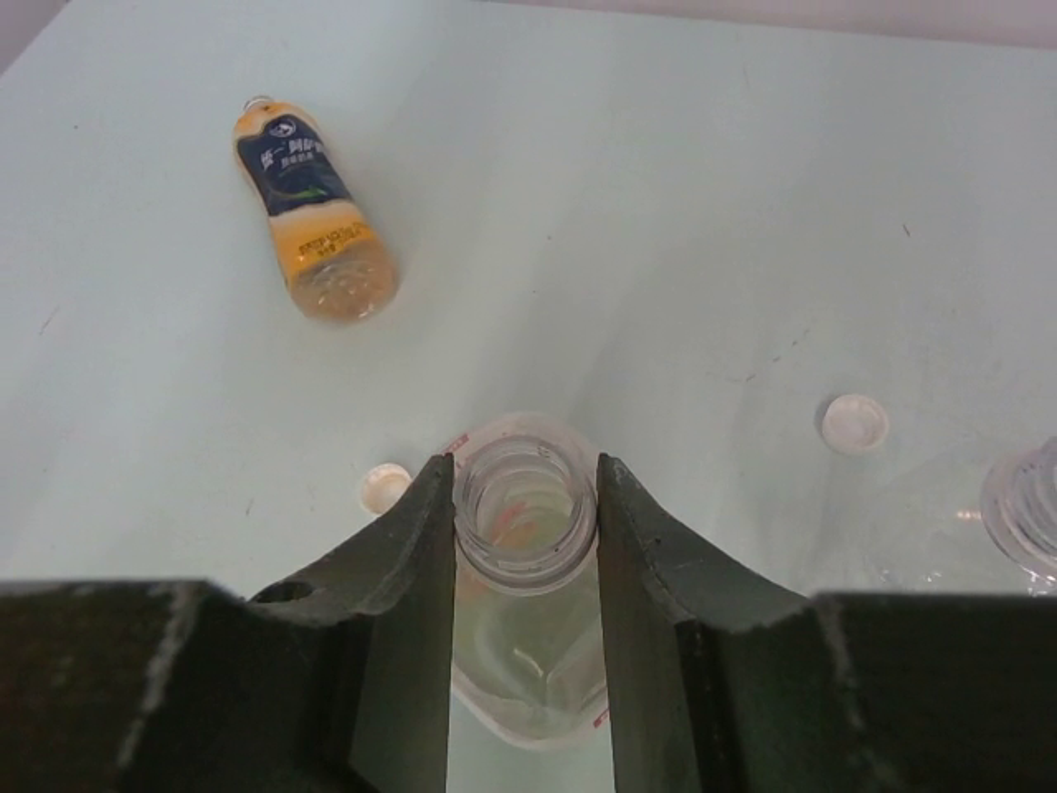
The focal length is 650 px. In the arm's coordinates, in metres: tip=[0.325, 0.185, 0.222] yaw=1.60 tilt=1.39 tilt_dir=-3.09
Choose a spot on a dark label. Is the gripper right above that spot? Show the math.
Dark label: at (284, 157)
Where the gripper would land: (536, 486)
Offset right in the image ≈ -0.190 m
Offset up in the image ≈ 0.293 m
Image right, in the arm's axes = (cos(yaw), sin(yaw)) = (cos(1.60), sin(1.60)) = (-0.029, 1.000)
Image up, in the arm's axes = (-sin(yaw), cos(yaw)) = (-1.000, -0.029)
Move = offset right × image right + offset up × image up = -0.190 × (-0.029, 1.000) + 0.293 × (-1.000, -0.029) = (-0.287, -0.198) m
New position = tip + move = (0.325, 0.185) + (-0.287, -0.198) = (0.038, -0.013) m
Length of the move = √((-0.287)² + (-0.198)²) = 0.349 m
Lined up (within 0.02 m)? 0.349 ≥ 0.02, so no
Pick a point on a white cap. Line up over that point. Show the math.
White cap: at (853, 422)
Where the gripper would land: (536, 486)
Offset right in the image ≈ 0.142 m
Offset up in the image ≈ 0.099 m
Image right, in the arm's axes = (cos(yaw), sin(yaw)) = (cos(1.60), sin(1.60)) = (-0.029, 1.000)
Image up, in the arm's axes = (-sin(yaw), cos(yaw)) = (-1.000, -0.029)
Move = offset right × image right + offset up × image up = 0.142 × (-0.029, 1.000) + 0.099 × (-1.000, -0.029) = (-0.103, 0.139) m
New position = tip + move = (0.325, 0.185) + (-0.103, 0.139) = (0.222, 0.324) m
Length of the move = √((-0.103)² + 0.139²) = 0.173 m
Lined up already (within 0.02 m)? 0.173 ≥ 0.02, so no
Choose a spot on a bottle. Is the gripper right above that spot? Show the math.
Bottle: at (336, 265)
Where the gripper would land: (536, 486)
Offset right in the image ≈ -0.141 m
Offset up in the image ≈ 0.198 m
Image right, in the arm's axes = (cos(yaw), sin(yaw)) = (cos(1.60), sin(1.60)) = (-0.029, 1.000)
Image up, in the arm's axes = (-sin(yaw), cos(yaw)) = (-1.000, -0.029)
Move = offset right × image right + offset up × image up = -0.141 × (-0.029, 1.000) + 0.198 × (-1.000, -0.029) = (-0.194, -0.147) m
New position = tip + move = (0.325, 0.185) + (-0.194, -0.147) = (0.131, 0.038) m
Length of the move = √((-0.194)² + (-0.147)²) = 0.243 m
Lined up (within 0.02 m)? 0.243 ≥ 0.02, so no
